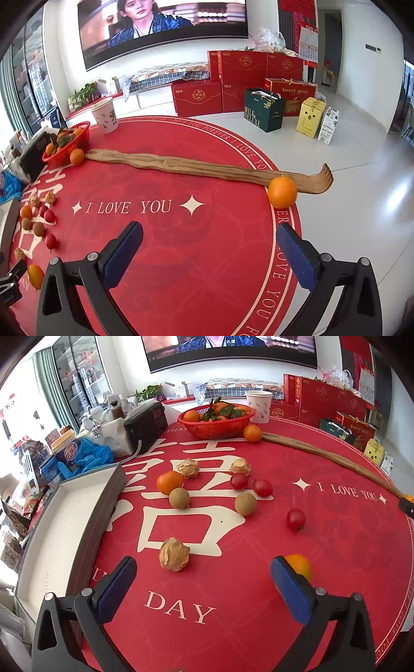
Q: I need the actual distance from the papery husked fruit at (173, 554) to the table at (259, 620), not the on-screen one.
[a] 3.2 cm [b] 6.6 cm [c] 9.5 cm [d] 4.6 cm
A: c
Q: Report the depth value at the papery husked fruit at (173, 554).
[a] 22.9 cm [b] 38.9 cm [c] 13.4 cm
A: c
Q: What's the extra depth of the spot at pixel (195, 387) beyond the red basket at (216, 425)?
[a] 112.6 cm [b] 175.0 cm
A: a
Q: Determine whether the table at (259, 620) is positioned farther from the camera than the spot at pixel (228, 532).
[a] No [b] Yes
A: a
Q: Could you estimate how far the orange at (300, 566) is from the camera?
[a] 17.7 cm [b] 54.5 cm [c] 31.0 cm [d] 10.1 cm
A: d
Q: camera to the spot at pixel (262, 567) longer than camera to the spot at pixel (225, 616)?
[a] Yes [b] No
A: a
